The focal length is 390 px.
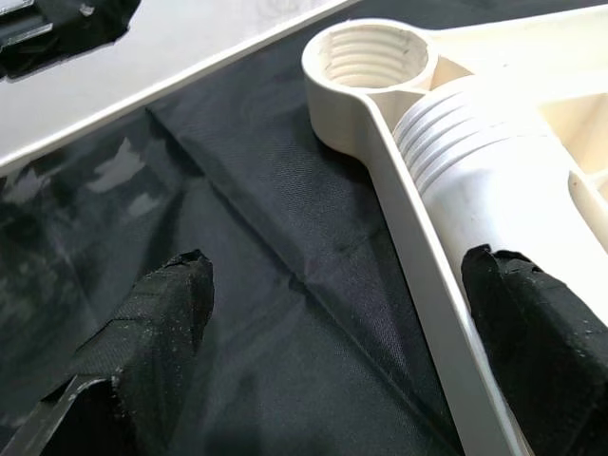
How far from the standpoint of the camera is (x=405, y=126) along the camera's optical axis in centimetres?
18.5

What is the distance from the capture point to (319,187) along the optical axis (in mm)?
248

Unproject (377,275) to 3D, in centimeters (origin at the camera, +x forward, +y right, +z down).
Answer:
(20.2, 3.7, 2.6)

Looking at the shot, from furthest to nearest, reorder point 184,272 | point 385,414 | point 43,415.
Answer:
point 385,414, point 184,272, point 43,415

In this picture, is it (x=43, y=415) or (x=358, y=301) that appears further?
(x=358, y=301)

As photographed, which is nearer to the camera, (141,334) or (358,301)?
(141,334)

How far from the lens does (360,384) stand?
17.4 cm

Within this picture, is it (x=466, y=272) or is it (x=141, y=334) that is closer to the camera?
(x=141, y=334)

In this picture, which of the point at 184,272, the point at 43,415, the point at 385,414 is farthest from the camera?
the point at 385,414

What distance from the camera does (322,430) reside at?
0.166 meters

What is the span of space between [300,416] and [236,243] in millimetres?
102

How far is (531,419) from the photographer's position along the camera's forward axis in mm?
72

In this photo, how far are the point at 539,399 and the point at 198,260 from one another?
0.249 ft

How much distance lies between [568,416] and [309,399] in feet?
0.417

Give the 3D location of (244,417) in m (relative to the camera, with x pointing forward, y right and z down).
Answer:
(0.174, -0.028, 0.086)

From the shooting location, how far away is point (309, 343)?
0.188 metres

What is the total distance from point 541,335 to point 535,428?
0.055ft

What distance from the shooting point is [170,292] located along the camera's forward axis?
0.080 m

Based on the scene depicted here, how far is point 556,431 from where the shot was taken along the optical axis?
0.216 feet

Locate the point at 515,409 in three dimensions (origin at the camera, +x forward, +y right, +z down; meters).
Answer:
(0.078, 0.042, 0.037)

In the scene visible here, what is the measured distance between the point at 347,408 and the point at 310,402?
17mm

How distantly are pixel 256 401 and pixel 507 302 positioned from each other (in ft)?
0.435

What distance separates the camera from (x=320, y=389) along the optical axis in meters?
0.176
